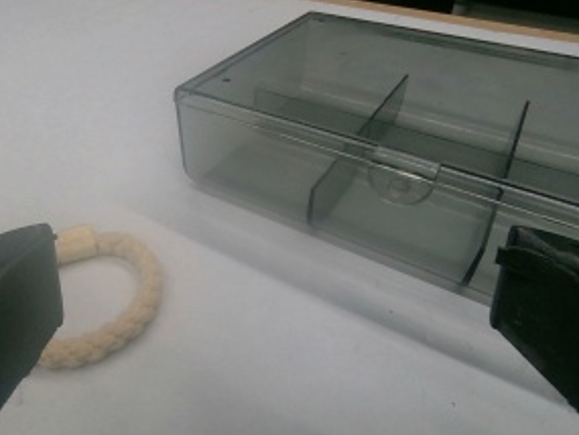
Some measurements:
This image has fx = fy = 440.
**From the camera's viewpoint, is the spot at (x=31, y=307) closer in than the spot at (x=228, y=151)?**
yes

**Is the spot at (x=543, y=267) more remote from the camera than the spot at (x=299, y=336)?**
no

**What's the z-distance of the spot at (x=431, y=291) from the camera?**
16.7 cm

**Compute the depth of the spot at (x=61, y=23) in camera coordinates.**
36.2 cm

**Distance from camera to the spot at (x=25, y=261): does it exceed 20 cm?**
no

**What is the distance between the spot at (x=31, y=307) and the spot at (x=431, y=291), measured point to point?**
13.7 cm

